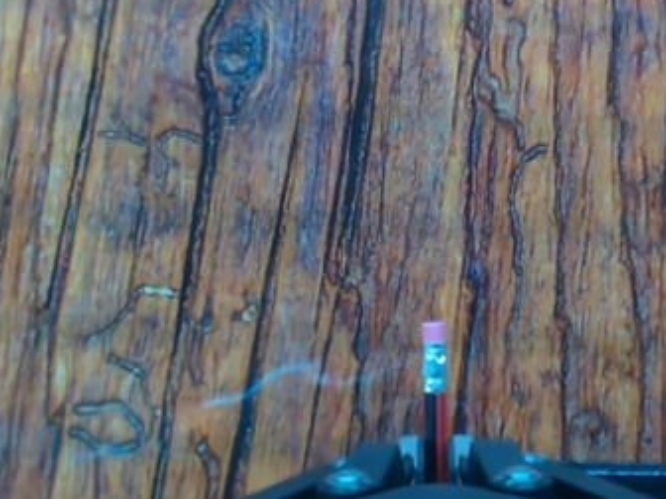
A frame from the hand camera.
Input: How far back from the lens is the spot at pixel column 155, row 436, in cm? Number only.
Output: 32.7
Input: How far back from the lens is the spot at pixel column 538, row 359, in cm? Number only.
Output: 31.6
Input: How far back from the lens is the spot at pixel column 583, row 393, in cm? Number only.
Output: 31.3
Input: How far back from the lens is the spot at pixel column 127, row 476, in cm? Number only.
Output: 32.7
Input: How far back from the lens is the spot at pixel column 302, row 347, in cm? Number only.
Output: 32.4
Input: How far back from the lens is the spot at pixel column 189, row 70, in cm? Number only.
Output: 33.6
